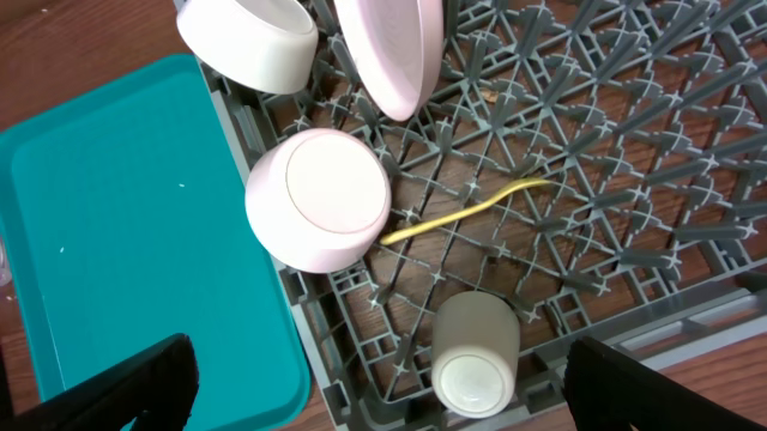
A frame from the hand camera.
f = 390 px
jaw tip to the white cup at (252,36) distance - 28.4 centimeters
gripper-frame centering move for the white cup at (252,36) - left by 10.0 centimeters and up by 7.2 centimeters
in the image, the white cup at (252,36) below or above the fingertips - above
